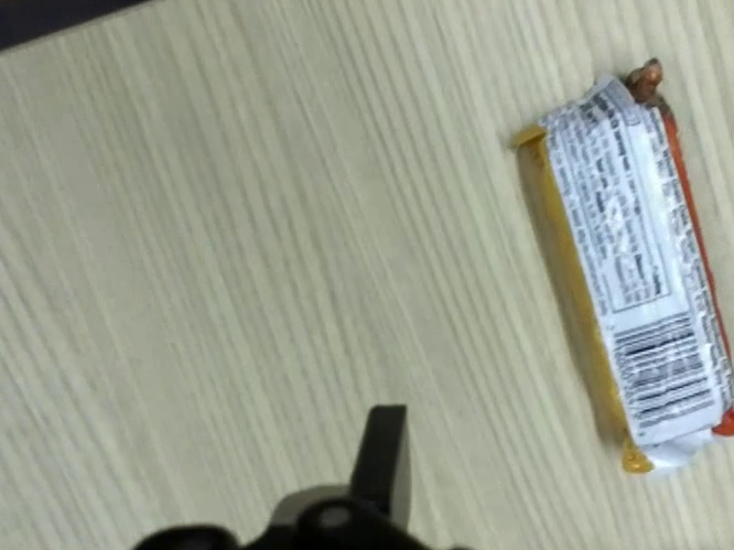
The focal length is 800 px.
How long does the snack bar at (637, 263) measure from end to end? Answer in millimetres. Estimated 119 millimetres.
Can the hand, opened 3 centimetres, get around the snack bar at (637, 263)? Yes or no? no
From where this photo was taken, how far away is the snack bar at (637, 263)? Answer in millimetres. 239 millimetres from the camera.
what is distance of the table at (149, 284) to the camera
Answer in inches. Looks like 9.9 inches.
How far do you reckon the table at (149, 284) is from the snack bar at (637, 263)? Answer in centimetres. I'd say 15.1 centimetres.
